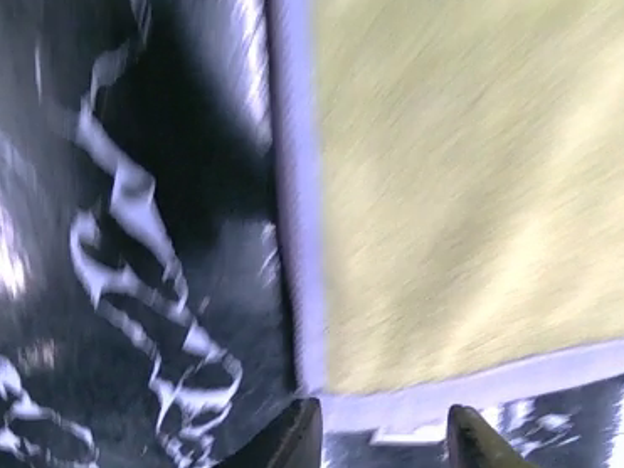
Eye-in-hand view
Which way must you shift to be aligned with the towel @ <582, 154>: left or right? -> right
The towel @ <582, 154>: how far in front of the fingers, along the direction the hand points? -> 9.1 cm
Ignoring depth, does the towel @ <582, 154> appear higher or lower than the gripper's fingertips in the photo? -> higher
